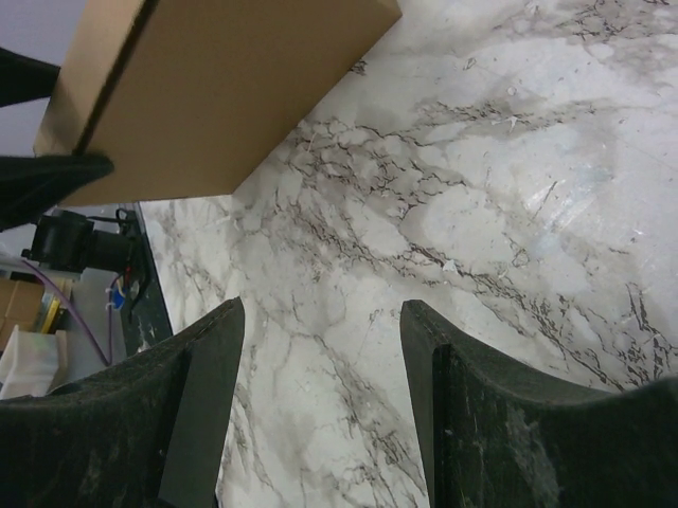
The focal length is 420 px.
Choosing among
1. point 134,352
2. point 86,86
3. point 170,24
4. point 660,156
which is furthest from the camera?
point 134,352

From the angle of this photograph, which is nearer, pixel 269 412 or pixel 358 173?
pixel 358 173

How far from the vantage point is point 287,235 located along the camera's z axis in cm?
38.0

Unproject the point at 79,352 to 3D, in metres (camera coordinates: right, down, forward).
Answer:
(-0.522, 0.194, 0.826)

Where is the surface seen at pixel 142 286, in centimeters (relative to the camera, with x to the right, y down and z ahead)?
(-29.9, 4.6, 62.6)

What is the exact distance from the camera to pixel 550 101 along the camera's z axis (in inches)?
8.86

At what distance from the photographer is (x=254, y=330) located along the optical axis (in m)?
0.388

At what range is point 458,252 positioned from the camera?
24.8 cm

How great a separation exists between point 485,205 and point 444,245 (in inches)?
1.34

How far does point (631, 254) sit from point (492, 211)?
7.4 cm

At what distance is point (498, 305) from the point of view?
0.736 ft

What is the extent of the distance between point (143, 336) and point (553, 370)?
1.809 feet

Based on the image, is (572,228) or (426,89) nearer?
(572,228)

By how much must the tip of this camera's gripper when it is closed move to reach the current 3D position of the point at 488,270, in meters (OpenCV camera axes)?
(0.089, -0.010, 0.083)

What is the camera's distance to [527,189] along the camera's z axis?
22.5cm

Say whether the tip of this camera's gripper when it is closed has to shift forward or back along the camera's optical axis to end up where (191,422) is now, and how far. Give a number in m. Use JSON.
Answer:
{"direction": "back", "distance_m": 0.055}

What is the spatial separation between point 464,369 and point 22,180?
0.308 meters

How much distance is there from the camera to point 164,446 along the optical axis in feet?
0.264

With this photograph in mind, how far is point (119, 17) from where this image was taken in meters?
0.235

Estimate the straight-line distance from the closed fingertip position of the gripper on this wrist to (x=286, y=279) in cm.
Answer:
22.3

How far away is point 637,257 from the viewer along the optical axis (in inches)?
7.19

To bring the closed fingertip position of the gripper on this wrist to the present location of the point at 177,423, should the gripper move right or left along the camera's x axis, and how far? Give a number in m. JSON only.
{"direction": "left", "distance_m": 0.027}

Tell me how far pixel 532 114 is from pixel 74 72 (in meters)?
0.291

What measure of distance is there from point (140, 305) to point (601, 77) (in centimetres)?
62.0

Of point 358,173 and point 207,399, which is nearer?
point 207,399

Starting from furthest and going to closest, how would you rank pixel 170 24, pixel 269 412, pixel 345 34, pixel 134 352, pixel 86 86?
1. pixel 134 352
2. pixel 269 412
3. pixel 345 34
4. pixel 86 86
5. pixel 170 24

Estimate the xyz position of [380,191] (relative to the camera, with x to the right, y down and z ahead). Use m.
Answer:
(0.029, -0.047, 0.305)
